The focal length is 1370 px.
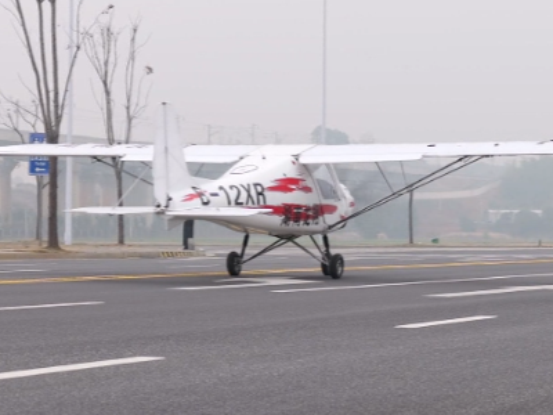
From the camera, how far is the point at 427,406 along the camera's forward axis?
7.71 metres

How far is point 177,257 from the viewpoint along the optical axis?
130ft

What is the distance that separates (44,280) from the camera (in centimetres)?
2054

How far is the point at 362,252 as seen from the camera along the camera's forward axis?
5102 centimetres

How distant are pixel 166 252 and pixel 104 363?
3160cm

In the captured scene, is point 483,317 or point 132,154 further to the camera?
point 132,154

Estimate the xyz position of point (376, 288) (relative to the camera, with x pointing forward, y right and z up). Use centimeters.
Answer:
(2008, 147, -118)

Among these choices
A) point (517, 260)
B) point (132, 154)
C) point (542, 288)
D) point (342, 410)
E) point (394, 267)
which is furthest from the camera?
point (517, 260)

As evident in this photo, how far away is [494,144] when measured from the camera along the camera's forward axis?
918 inches

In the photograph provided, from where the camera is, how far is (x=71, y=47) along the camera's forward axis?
4897 cm

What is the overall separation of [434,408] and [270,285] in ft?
41.1

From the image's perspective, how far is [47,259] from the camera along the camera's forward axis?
3441 cm

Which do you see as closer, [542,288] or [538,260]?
[542,288]

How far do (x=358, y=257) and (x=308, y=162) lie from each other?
58.0 feet

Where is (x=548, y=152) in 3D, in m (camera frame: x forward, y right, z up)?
(22.30, 4.43, 0.89)

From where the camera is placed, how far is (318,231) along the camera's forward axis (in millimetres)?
23495

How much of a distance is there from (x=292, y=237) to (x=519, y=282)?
386 cm

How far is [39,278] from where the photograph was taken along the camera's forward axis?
21.3 metres

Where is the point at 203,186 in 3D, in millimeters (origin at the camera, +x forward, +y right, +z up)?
(20984, -1106, 327)

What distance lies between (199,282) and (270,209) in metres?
1.93

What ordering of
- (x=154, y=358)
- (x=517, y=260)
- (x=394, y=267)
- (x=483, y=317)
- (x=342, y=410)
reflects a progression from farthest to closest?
(x=517, y=260)
(x=394, y=267)
(x=483, y=317)
(x=154, y=358)
(x=342, y=410)

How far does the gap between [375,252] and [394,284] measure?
29.9 metres

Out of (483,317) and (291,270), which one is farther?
(291,270)
